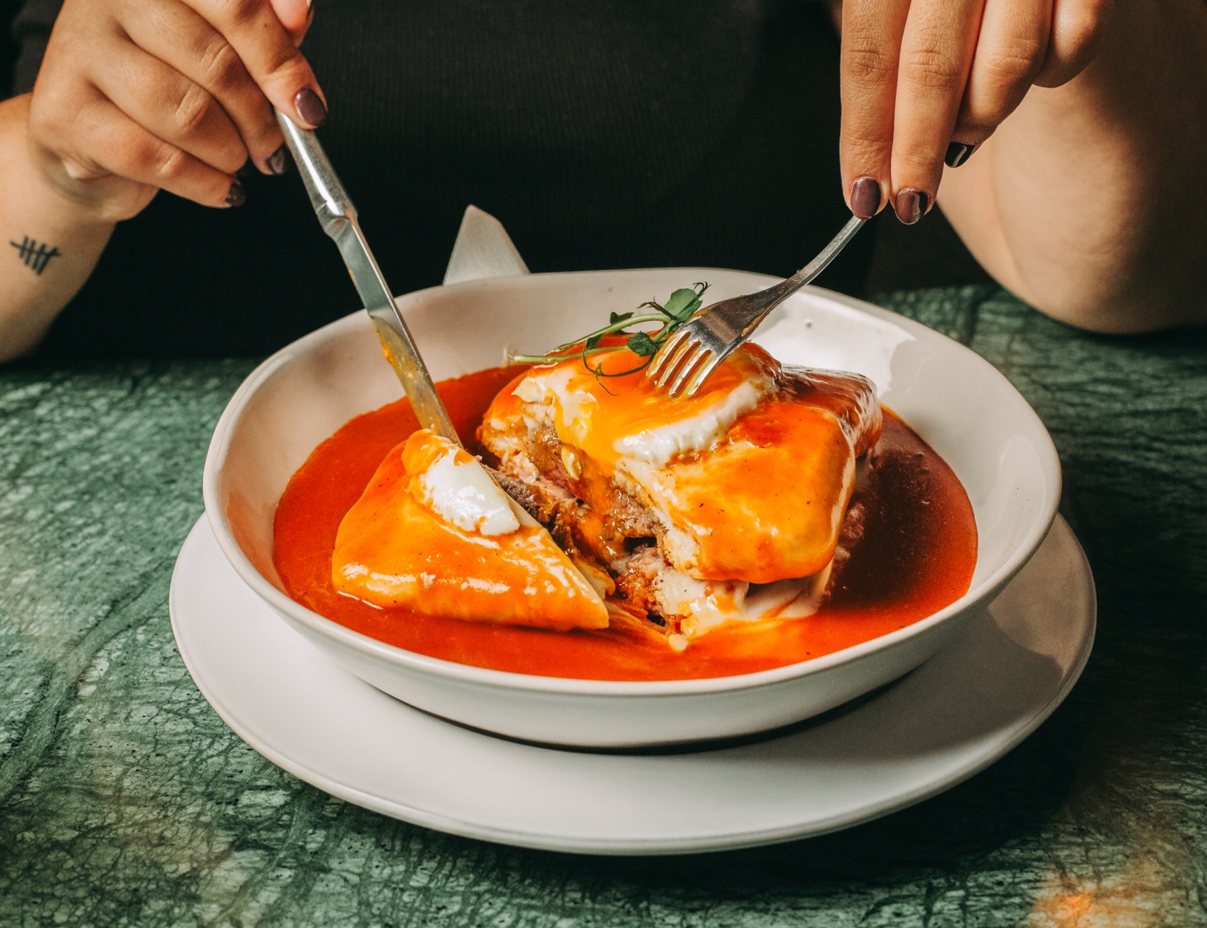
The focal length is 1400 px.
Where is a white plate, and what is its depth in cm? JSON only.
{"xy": [626, 784], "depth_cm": 33.3}
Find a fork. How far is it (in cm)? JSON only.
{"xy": [730, 325], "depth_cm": 41.2}
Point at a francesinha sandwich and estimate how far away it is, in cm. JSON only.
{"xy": [622, 499], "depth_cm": 41.0}
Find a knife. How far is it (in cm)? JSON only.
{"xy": [365, 274], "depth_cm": 43.1}
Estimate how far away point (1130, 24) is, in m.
0.566
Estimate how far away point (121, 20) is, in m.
0.452
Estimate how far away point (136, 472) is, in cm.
50.8
